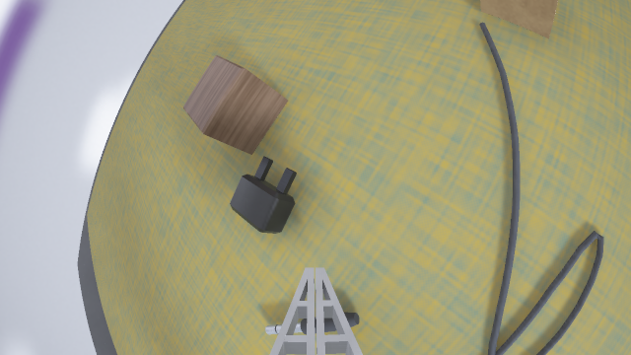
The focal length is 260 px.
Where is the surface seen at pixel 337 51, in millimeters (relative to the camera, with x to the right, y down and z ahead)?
(16, -92, 172)

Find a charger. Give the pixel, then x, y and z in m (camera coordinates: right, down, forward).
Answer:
[264, 199], at (-0.029, 0.013, 0.145)

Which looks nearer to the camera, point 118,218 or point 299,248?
point 299,248

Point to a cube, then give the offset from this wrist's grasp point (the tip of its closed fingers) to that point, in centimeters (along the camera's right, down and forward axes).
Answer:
[234, 106], offset (-5.2, -9.4, 3.3)

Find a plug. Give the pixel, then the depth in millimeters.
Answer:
(328,324), 120 millimeters

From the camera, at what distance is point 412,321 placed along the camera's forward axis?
0.354 ft

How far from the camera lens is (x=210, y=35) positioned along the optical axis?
302 millimetres

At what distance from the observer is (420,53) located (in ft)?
0.454

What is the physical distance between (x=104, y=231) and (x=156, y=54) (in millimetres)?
393

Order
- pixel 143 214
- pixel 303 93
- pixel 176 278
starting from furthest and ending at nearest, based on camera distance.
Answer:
pixel 143 214 → pixel 176 278 → pixel 303 93

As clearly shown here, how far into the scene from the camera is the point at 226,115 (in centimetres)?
15.5

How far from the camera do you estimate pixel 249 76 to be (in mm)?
150

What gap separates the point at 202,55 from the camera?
29.4 cm

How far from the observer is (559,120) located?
8.8 cm

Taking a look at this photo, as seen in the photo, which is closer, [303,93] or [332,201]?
[332,201]

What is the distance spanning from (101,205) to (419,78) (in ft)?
2.076

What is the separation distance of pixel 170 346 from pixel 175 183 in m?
0.181

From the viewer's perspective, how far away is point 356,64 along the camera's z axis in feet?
0.529

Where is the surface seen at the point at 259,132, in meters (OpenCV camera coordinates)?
(-0.041, -0.033, 0.182)

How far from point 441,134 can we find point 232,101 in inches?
4.94
